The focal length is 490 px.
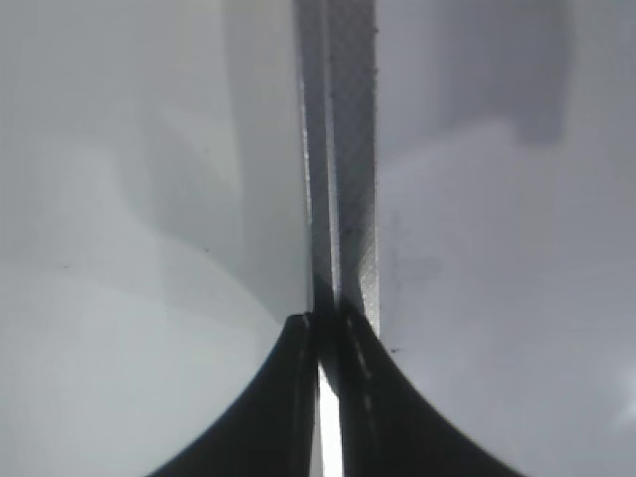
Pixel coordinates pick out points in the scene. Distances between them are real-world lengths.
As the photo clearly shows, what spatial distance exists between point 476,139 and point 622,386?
84mm

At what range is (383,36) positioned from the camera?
0.109m

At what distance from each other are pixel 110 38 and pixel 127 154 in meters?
0.026

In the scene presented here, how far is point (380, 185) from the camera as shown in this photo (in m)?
0.118

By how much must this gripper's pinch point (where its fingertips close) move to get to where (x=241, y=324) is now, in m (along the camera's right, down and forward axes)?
(-0.023, -0.008, 0.010)

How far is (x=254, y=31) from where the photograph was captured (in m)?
0.109

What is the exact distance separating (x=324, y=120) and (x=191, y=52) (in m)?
0.033

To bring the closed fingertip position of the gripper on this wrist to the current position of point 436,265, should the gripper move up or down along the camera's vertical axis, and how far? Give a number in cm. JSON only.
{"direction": "up", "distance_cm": 2.4}

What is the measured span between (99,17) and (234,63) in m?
0.030

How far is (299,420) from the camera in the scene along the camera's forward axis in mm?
77

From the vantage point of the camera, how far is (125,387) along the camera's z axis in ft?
0.438

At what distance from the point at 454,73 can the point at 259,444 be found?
8.8cm

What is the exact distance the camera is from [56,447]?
0.138m

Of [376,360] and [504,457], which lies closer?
[376,360]

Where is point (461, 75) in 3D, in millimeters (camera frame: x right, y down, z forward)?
(33, -34, 112)

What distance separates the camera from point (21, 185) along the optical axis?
117mm

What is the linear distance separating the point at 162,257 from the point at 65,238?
2.4 cm

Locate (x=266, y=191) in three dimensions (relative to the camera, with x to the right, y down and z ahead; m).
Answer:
(-0.012, -0.008, 0.119)

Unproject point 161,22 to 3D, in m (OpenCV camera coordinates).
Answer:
(-0.034, -0.044, 0.108)

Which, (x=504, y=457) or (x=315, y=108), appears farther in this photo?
(x=504, y=457)

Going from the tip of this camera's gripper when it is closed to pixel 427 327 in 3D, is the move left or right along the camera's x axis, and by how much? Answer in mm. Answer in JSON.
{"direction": "right", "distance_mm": 26}

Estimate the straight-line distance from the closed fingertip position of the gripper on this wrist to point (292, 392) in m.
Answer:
0.038

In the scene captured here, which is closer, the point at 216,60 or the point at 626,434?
the point at 216,60

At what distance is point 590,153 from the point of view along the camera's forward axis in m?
0.119

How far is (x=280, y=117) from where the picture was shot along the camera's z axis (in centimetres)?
11.3
